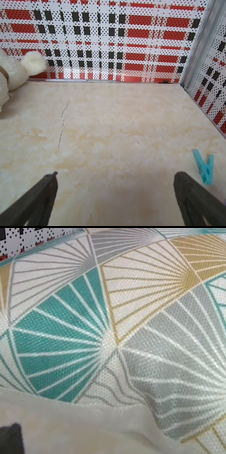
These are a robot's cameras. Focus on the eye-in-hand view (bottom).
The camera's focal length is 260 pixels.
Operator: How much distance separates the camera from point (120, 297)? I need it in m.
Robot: 0.170 m
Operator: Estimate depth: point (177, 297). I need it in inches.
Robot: 6.4 in
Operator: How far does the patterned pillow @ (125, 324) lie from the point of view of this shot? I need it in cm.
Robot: 16.1 cm
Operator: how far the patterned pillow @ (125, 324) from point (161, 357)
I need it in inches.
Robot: 1.1 in
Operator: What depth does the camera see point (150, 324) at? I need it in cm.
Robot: 15.8 cm
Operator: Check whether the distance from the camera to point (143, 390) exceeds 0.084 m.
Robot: Yes
